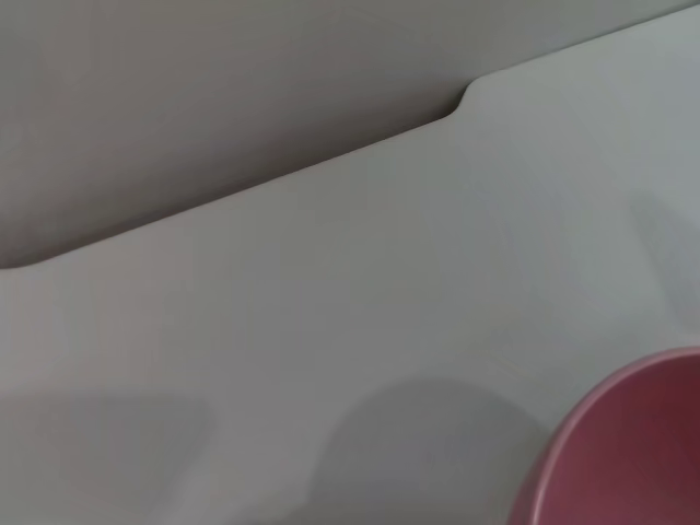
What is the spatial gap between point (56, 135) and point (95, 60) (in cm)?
4.5

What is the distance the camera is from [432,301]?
0.387m

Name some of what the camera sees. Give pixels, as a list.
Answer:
- bowl (640, 455)

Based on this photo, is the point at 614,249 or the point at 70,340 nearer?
the point at 70,340

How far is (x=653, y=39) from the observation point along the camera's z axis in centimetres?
62.0

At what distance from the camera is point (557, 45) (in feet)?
1.872

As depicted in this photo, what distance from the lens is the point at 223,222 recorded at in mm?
394

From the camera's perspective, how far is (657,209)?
0.476m

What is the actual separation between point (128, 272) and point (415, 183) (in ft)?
0.635

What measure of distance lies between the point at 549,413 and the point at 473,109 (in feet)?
0.806

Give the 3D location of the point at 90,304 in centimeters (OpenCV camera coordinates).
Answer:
(-12.9, 2.0, 34.4)

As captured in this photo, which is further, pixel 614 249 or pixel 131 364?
pixel 614 249

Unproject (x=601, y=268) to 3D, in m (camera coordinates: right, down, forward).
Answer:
(0.165, 0.002, 0.430)

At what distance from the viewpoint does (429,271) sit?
1.312ft

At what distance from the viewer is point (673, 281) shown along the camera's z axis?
0.437 metres

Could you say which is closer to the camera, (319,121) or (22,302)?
(22,302)

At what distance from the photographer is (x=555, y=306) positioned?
1.323 feet

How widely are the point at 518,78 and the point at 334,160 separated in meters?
0.193
